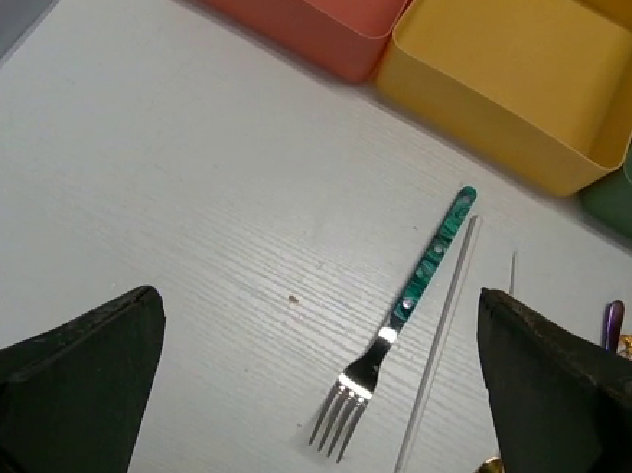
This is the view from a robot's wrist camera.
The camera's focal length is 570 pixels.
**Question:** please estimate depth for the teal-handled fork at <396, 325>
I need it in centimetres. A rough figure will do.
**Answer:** 37 cm.

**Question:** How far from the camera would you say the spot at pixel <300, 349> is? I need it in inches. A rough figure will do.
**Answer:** 14 in.

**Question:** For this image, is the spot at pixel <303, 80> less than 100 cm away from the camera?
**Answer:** Yes.

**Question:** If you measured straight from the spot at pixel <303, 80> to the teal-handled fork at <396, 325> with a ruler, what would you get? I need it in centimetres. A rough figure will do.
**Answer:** 19 cm.

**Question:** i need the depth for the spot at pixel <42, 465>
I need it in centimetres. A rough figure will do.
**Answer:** 9 cm.

